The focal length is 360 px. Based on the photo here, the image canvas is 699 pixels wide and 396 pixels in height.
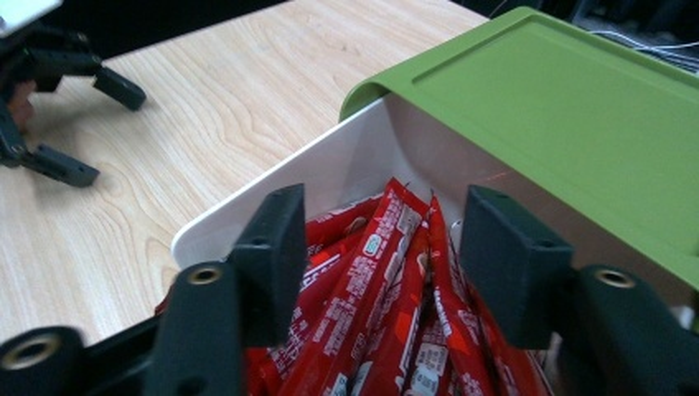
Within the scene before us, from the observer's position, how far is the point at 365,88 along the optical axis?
16.2 cm

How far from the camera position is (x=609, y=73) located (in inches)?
6.87

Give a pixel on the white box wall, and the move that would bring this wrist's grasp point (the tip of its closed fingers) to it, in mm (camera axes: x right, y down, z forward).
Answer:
[314, 177], offset (-25, -16, 56)

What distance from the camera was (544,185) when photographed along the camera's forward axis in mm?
126

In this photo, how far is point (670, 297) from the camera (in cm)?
10.9

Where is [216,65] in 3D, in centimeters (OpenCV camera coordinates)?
(-14.5, -14.6, 39.3)

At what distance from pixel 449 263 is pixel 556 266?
0.336 ft

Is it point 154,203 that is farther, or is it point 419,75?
point 154,203

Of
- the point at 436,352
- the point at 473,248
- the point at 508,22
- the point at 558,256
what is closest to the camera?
the point at 558,256

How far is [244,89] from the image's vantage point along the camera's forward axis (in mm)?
366

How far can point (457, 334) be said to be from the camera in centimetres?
14.0

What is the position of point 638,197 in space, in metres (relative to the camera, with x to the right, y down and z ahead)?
(0.102, 0.000, 0.125)

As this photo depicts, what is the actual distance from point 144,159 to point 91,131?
6.9 centimetres

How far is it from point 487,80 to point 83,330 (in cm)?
26.6

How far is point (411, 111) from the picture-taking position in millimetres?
178

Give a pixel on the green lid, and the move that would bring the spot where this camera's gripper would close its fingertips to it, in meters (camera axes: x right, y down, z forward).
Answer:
[559,106], offset (0.084, -0.047, 0.045)

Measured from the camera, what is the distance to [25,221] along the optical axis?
0.260 meters

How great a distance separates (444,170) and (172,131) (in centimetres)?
25.4

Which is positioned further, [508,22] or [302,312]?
[508,22]
